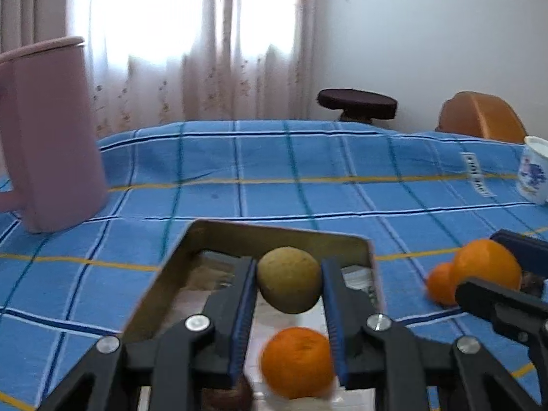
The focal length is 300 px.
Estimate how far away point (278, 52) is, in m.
1.971
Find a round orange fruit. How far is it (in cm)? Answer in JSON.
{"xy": [440, 288], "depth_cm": 21.3}
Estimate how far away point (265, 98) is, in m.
2.039
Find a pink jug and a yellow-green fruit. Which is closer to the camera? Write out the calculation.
Pink jug: pixel (58, 194), depth ≈ 26.5 cm
Yellow-green fruit: pixel (287, 272), depth ≈ 10.8 cm
Compare the depths: 10.8 < 26.5
Closer: yellow-green fruit
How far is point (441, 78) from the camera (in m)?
2.138
